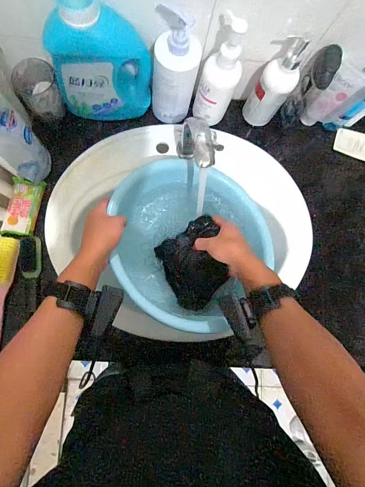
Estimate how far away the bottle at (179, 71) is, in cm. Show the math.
Opposite edges: (177, 9), (172, 124)
Real size: about 21.6 cm
Apparent size = sqrt((177 - 172)^2 + (124 - 9)^2) = 115 px
Focal length: about 270 px
Depth = focal length * real size / apparent size = 270 * 21.6 / 115 = 50.7 cm
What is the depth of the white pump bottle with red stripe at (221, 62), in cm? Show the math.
Opposite edges: (240, 17), (205, 121)
Real size: about 20.7 cm
Apparent size = sqrt((240 - 205)^2 + (121 - 17)^2) = 110 px
Depth = focal length * real size / apparent size = 270 * 20.7 / 110 = 50.8 cm
